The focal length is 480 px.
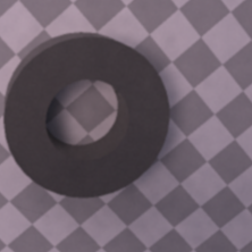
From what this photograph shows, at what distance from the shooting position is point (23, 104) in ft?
0.577

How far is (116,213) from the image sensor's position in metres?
0.219

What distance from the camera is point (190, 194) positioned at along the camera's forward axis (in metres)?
0.225

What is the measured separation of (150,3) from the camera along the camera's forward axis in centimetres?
19.6

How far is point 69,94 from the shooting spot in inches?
7.81

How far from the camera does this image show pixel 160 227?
226 millimetres
